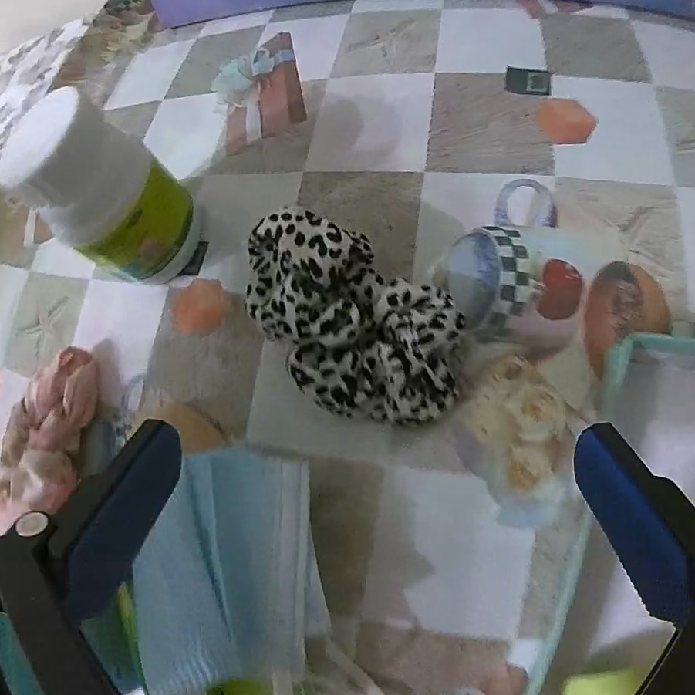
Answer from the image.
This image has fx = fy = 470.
How much is the width of the leopard-print scrunchie?
1: 3.2 cm 2: 5.3 cm
Answer: 2
between the light blue face mask and the leopard-print scrunchie which is further from camera
1: the light blue face mask 2: the leopard-print scrunchie
Answer: 2
What is the true length of the leopard-print scrunchie, not its size in pixels?
1: 9.7 cm 2: 1.6 cm 3: 5.3 cm 4: 2.9 cm
Answer: 1
